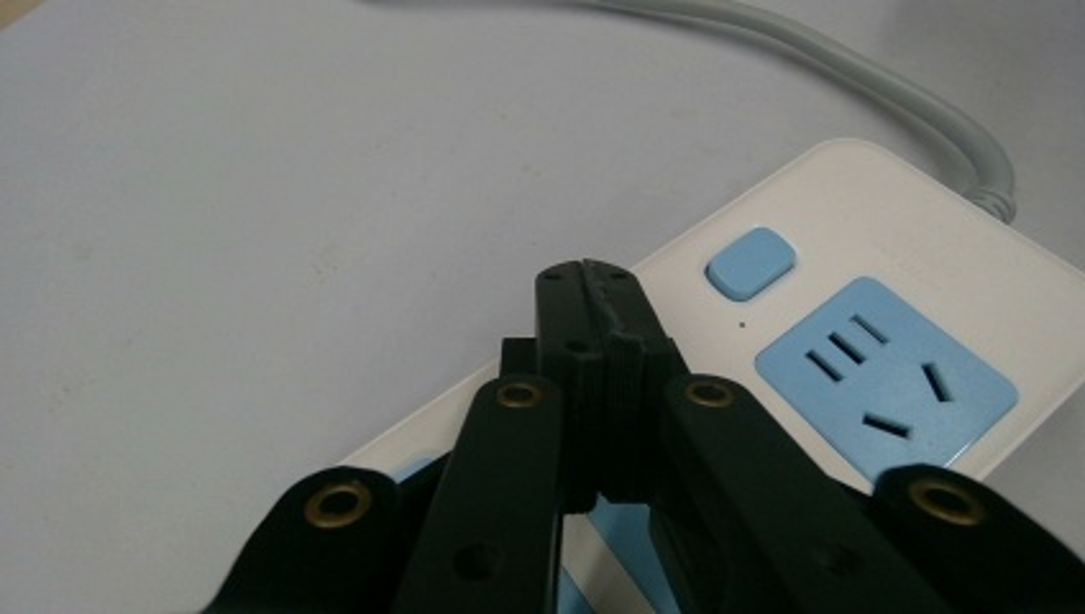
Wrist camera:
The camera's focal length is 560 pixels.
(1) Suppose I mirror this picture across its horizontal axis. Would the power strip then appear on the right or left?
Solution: right
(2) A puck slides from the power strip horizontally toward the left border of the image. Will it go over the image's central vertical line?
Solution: yes
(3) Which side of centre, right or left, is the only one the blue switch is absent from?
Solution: left
